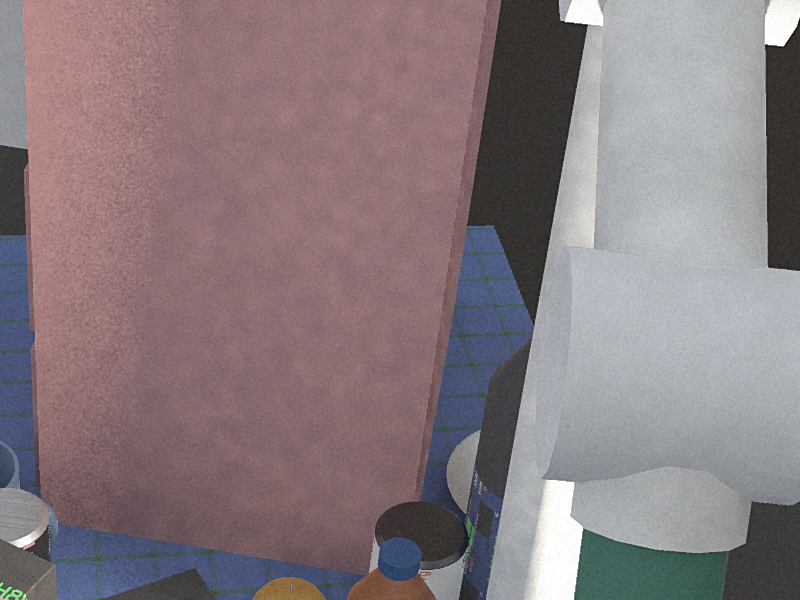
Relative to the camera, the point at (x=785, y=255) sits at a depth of 3.12 m.
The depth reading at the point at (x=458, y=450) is 1.51 m.
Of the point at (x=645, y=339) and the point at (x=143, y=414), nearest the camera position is the point at (x=645, y=339).
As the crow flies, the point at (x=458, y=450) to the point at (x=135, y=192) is 0.45 m.
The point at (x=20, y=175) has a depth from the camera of 3.07 m.
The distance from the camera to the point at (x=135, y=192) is 1.21 m.
